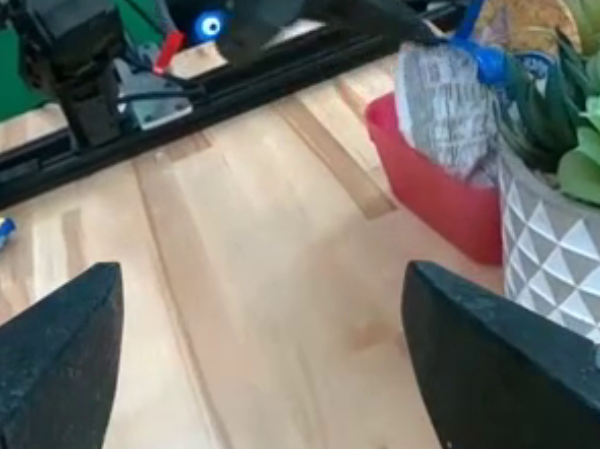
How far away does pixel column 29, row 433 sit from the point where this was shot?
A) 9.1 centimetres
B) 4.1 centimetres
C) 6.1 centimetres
C)
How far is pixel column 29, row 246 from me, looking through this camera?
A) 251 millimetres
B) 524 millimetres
B)
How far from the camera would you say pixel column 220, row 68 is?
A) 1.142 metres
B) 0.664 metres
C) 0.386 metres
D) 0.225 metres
B)
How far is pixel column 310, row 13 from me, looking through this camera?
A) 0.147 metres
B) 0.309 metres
B)
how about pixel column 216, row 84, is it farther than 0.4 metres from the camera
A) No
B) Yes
B)
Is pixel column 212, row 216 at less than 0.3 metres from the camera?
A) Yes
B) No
B)
